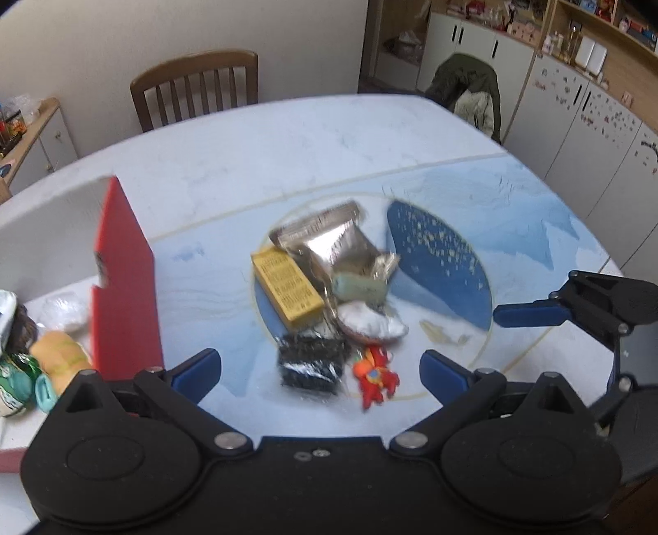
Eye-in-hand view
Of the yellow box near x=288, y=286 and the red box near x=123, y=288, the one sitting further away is the yellow box.
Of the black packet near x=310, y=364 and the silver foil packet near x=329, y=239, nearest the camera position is the black packet.
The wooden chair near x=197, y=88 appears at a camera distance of 87.4 cm.
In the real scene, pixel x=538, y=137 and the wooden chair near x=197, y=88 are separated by 193.5 cm, point to point.
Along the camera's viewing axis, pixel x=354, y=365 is 22.3 cm out.
